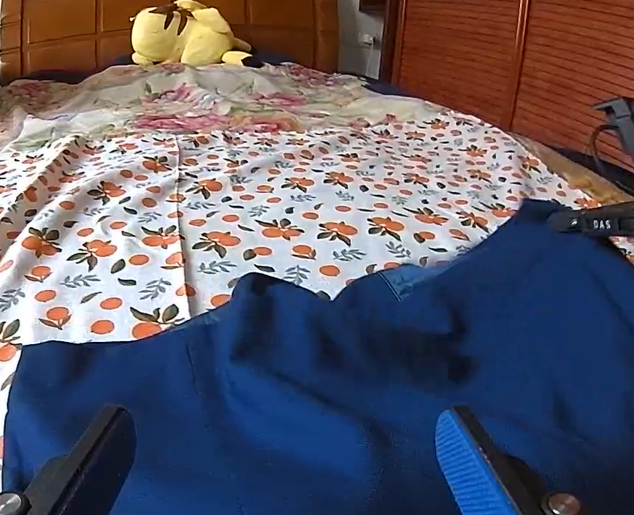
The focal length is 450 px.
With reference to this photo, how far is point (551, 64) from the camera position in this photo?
101.7 centimetres

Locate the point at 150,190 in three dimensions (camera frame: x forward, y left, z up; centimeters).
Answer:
(57.1, 22.0, 9.3)

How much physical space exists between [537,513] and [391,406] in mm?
173

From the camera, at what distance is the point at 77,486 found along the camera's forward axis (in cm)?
7.2

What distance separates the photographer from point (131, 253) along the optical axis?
43.1 centimetres

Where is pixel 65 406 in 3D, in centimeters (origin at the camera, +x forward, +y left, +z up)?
(21.8, 14.3, -8.3)

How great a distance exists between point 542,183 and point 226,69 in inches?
45.11

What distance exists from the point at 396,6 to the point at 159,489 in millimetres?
1856

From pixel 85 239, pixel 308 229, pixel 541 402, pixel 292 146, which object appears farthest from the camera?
pixel 292 146

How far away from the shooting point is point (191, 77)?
1.349 meters

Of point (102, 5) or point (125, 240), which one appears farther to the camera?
point (102, 5)

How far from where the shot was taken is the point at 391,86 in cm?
158.3

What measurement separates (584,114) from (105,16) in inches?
67.36

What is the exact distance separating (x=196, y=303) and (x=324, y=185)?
33.8 centimetres

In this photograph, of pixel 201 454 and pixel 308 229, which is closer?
pixel 201 454

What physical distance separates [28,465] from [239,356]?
140 millimetres

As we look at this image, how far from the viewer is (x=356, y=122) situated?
1061 millimetres

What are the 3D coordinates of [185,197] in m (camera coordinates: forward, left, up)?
(0.574, 0.171, 0.081)

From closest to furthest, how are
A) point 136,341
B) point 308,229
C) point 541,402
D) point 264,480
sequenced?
1. point 264,480
2. point 541,402
3. point 136,341
4. point 308,229

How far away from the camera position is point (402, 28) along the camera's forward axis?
163.0 centimetres

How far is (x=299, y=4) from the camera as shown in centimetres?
179.0

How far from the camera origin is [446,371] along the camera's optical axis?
27.0 cm

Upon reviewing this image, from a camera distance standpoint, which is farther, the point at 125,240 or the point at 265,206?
the point at 265,206
